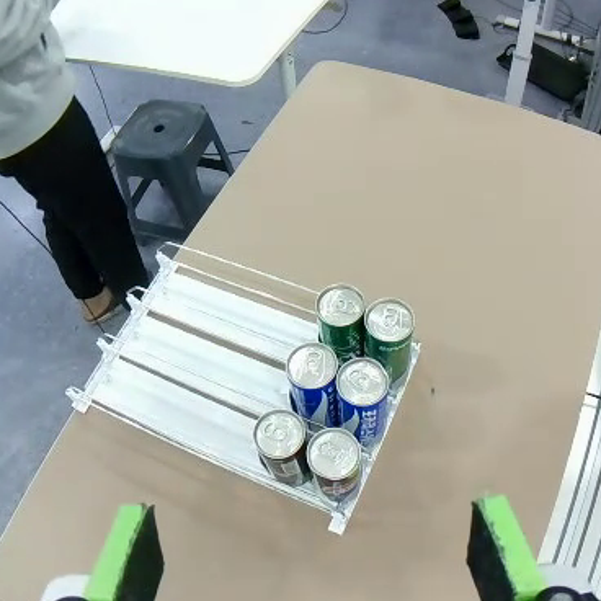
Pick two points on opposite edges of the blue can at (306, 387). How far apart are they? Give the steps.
True size ~ 4.3 cm
Opposite edges: (291, 387), (335, 387)
Size in pixels = 335 - 291 = 44 px
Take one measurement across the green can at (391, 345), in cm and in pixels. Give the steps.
True size ~ 4.7 cm
Opposite edges: (365, 345), (410, 345)
Size in pixels = 410 - 365 = 45 px
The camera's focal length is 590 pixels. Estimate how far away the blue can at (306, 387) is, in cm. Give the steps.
Distance from the camera = focal length * true size / size in pixels = 590 * 4.3 / 44 = 57.7 cm
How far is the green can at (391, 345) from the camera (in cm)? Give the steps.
Distance from the camera = focal length * true size / size in pixels = 590 * 4.7 / 45 = 61.6 cm
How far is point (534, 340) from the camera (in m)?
0.732
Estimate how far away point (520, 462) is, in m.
0.656
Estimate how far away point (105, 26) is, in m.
1.203
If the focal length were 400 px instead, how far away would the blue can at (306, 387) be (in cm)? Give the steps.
Distance from the camera = focal length * true size / size in pixels = 400 * 4.3 / 44 = 39.1 cm
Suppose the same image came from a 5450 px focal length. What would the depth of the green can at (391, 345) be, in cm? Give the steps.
Distance from the camera = focal length * true size / size in pixels = 5450 * 4.7 / 45 = 569.2 cm
